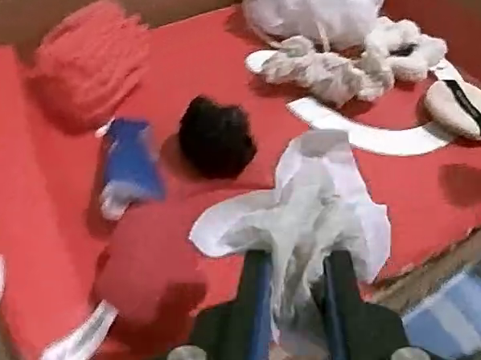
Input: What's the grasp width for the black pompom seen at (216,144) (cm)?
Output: 4
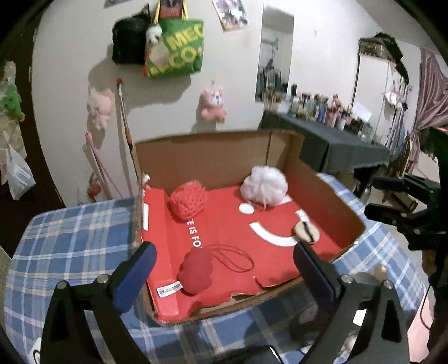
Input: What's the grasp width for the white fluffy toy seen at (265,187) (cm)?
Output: 9
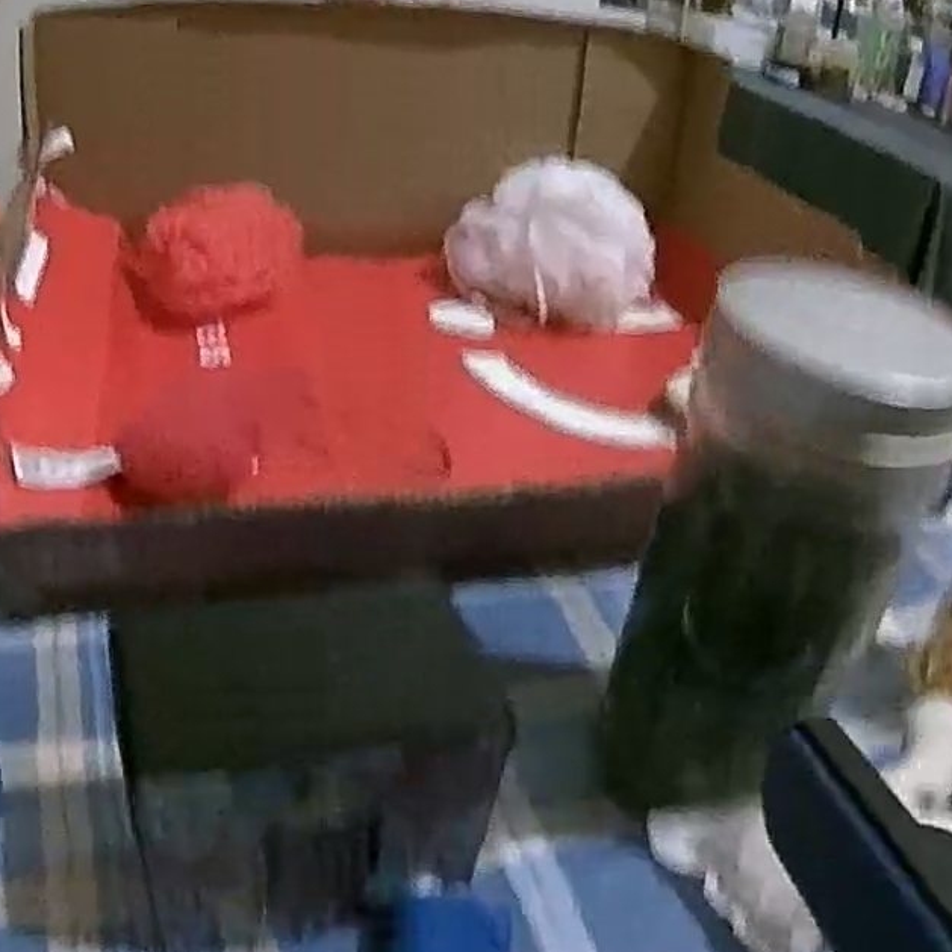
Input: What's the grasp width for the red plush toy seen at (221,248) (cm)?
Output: 8
